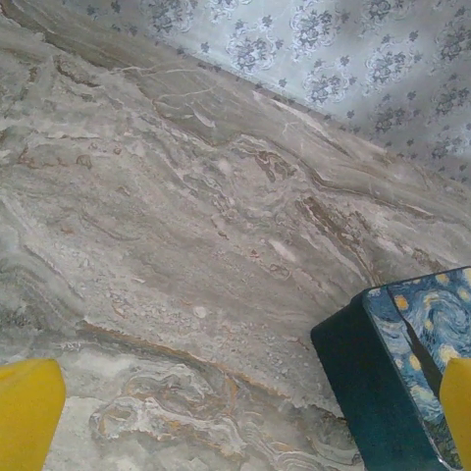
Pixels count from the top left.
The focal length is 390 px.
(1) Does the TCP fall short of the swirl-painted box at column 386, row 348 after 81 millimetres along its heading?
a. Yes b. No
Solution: a
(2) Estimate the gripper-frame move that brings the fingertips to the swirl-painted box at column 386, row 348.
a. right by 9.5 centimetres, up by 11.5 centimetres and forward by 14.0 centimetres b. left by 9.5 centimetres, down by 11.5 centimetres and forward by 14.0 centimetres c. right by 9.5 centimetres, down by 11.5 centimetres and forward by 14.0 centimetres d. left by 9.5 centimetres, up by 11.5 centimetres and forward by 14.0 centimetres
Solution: c
